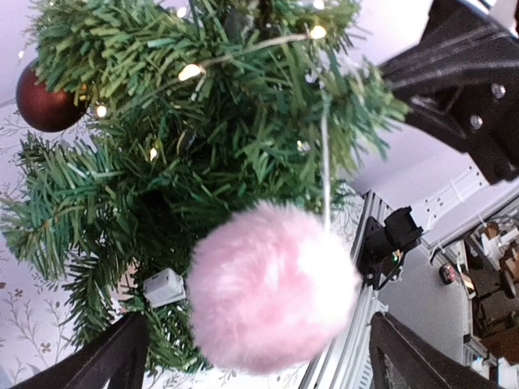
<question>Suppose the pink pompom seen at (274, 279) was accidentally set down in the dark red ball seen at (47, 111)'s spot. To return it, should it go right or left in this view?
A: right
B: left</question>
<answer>A</answer>
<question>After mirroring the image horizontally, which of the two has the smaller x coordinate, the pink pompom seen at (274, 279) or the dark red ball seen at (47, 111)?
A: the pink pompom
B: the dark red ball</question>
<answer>A</answer>
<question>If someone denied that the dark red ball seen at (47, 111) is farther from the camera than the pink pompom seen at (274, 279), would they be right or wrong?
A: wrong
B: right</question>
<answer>A</answer>
